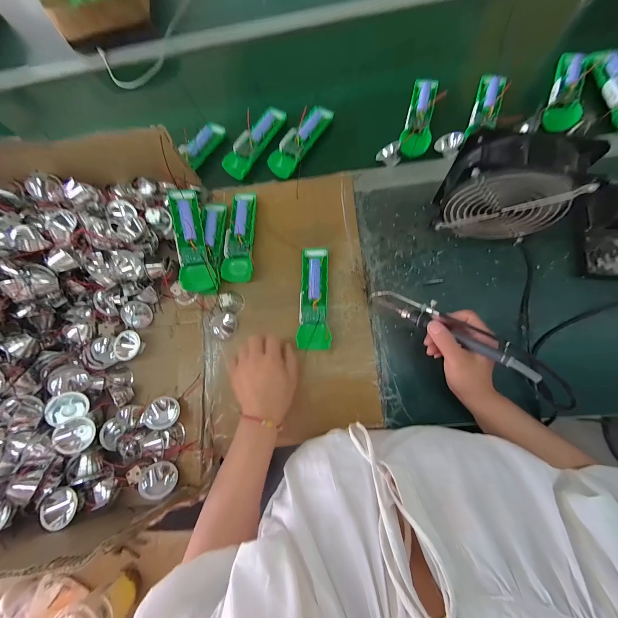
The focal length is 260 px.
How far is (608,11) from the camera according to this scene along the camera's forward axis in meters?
0.480

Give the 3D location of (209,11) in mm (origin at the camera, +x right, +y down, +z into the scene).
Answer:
(-228, -682, 603)

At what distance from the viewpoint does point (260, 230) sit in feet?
1.454

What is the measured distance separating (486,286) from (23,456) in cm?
64.8

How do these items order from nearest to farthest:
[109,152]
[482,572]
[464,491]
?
[482,572] → [464,491] → [109,152]

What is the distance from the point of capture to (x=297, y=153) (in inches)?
18.47

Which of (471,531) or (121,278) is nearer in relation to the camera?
(471,531)

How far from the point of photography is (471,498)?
208mm

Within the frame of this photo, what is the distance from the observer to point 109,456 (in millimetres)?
335

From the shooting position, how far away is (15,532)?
290 millimetres

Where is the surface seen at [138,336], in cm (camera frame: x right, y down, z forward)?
(-26.1, 4.3, 40.2)

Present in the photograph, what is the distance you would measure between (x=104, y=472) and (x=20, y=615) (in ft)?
1.254

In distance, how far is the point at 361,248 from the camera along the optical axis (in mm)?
439

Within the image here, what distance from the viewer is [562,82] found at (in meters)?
0.416

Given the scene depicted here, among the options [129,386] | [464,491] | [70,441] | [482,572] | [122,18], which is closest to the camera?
[482,572]

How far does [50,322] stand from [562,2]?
3.593 feet

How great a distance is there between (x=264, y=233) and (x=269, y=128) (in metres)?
0.215

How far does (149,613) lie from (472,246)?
566mm

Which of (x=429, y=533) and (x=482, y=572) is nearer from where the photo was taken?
(x=482, y=572)

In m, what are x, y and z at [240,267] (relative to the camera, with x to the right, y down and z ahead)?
(-0.112, -0.068, 0.430)

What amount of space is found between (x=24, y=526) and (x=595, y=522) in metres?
0.533

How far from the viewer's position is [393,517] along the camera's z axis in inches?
8.01

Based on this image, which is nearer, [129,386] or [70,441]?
[70,441]
